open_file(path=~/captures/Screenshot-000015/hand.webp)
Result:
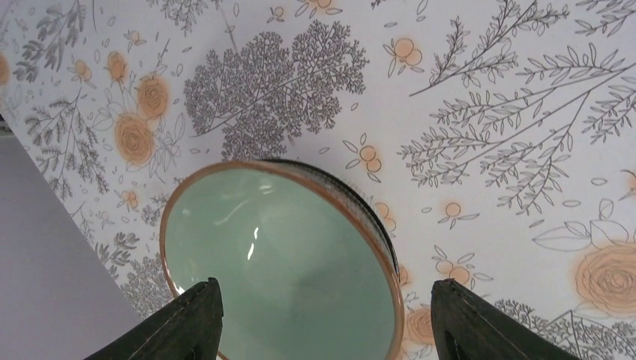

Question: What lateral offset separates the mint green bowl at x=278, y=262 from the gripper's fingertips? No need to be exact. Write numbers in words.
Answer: left three centimetres

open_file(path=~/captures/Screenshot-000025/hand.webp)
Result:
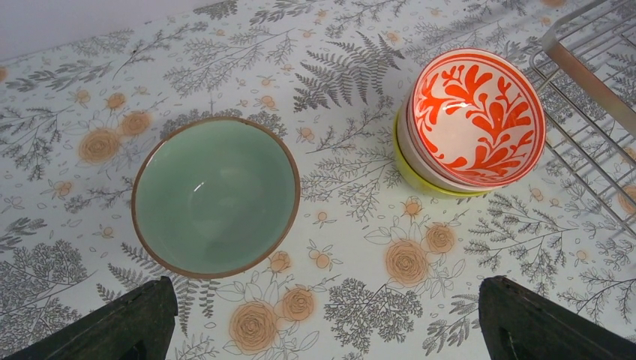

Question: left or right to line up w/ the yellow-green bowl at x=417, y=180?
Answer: right

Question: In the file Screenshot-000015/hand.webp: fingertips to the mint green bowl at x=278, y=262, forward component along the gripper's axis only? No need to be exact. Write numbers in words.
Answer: eight centimetres

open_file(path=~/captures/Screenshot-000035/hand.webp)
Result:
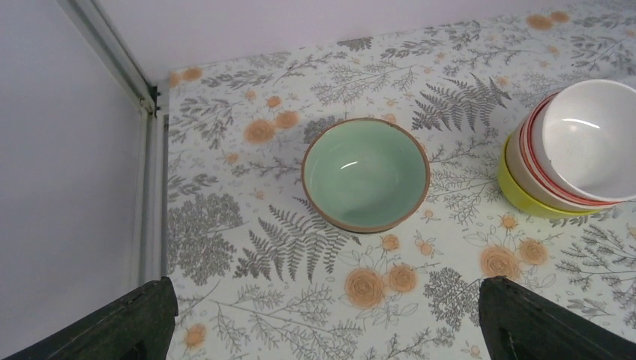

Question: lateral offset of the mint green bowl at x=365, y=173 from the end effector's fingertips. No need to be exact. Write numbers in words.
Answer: right four centimetres

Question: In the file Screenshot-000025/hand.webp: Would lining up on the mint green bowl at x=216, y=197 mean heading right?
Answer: no

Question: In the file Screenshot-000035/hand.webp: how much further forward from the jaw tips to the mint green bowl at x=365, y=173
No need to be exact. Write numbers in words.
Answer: twenty-five centimetres

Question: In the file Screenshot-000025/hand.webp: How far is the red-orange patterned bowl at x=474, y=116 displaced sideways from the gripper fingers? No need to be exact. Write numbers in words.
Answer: right fourteen centimetres

